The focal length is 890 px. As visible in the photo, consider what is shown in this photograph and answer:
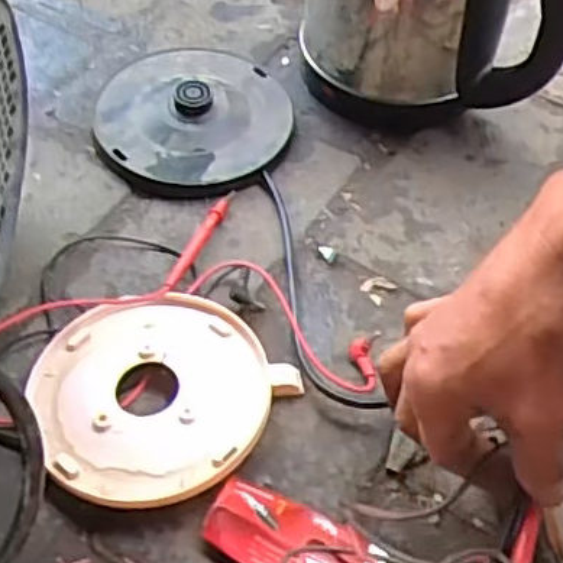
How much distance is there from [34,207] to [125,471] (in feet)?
0.747

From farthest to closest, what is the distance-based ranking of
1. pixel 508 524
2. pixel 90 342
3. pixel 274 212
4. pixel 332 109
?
pixel 332 109, pixel 274 212, pixel 90 342, pixel 508 524

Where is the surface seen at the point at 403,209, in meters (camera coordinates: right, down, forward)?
(0.088, -0.053, 0.649)

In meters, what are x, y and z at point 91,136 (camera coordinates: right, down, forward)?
(-0.144, -0.110, 0.669)

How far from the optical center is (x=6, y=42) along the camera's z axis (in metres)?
0.520

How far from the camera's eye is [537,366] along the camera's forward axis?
377 mm

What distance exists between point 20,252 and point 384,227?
25.4 centimetres

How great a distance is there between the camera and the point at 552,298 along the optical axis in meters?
0.368

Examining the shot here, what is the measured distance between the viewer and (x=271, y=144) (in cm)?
66.5

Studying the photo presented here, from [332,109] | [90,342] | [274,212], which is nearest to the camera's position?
[90,342]

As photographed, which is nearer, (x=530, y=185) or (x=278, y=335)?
(x=278, y=335)

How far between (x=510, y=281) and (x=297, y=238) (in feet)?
0.875

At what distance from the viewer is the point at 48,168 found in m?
0.659

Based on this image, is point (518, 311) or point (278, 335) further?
point (278, 335)

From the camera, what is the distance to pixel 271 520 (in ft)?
1.603

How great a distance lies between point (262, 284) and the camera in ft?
1.963

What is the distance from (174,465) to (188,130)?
0.273m

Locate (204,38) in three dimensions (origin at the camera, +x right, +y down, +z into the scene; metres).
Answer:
(-0.067, -0.212, 0.761)

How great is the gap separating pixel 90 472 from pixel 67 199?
22.3 cm

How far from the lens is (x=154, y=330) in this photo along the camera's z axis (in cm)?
55.8

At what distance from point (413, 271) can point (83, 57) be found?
351 millimetres

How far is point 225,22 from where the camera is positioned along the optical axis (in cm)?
78.5
